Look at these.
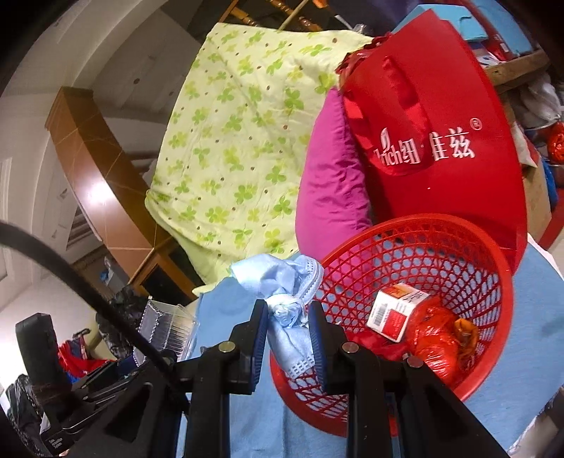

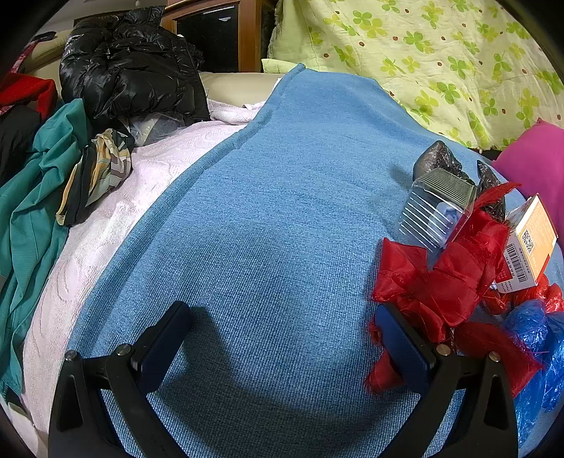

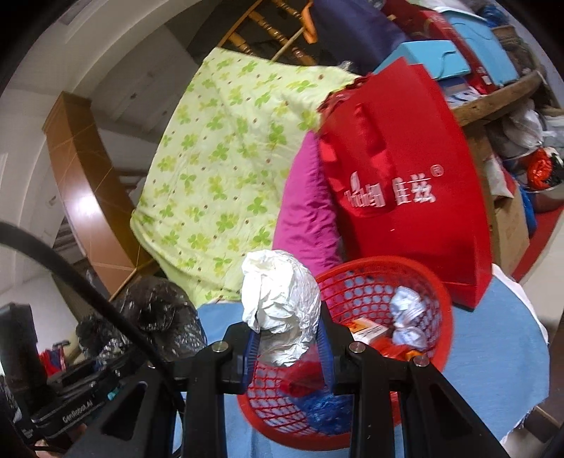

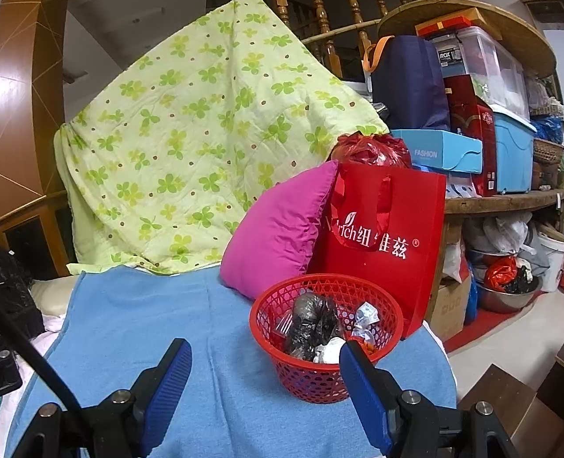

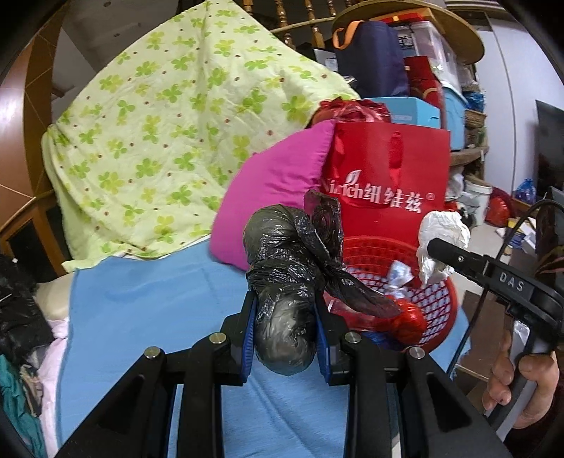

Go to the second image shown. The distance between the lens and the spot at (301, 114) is 33.5 cm.
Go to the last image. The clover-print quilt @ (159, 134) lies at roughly 80.6 cm from the camera.
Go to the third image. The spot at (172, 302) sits 17.8 cm from the camera.
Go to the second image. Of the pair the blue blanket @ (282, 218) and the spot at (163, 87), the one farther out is the spot at (163, 87).
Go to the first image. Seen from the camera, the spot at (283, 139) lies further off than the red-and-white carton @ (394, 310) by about 61.5 cm.
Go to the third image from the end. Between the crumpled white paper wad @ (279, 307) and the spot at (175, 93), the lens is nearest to the crumpled white paper wad @ (279, 307).
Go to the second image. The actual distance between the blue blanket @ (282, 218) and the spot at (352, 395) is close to 12.2 cm.
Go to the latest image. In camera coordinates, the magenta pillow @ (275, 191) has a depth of 45.3 cm.
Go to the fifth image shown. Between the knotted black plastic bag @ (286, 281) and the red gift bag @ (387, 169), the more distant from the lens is the red gift bag.
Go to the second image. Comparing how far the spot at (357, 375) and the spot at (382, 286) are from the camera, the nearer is the spot at (357, 375).
